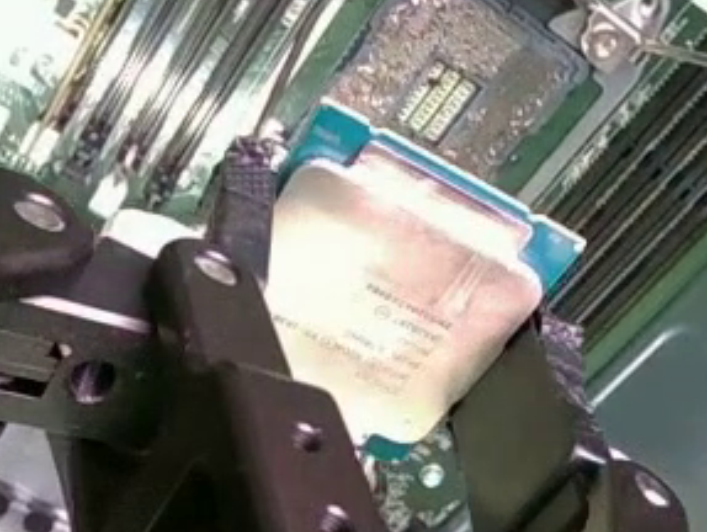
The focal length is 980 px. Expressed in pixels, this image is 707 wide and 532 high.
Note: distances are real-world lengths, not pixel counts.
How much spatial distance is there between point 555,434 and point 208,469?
6.2 cm

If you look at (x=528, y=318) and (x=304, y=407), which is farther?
(x=528, y=318)

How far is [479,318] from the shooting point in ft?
0.49

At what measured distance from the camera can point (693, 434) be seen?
24.8 centimetres

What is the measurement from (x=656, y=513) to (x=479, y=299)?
43mm

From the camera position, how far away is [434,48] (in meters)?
0.24

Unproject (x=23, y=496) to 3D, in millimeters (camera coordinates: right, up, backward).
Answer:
(-116, -81, -333)

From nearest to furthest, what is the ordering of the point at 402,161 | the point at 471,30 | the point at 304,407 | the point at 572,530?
1. the point at 304,407
2. the point at 572,530
3. the point at 402,161
4. the point at 471,30

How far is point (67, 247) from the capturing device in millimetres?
101

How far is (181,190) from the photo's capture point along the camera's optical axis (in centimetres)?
26.0

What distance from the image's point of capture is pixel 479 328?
0.491ft

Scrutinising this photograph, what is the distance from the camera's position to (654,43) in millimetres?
237

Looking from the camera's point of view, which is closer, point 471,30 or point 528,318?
point 528,318

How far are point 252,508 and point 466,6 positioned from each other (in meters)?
0.18

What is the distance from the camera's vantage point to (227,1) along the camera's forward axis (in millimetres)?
235

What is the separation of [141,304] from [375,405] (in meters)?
0.06

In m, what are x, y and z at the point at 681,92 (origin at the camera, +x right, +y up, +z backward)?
(0.080, 0.042, -0.249)

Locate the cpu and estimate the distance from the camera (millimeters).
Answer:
(387, 289), 145 millimeters
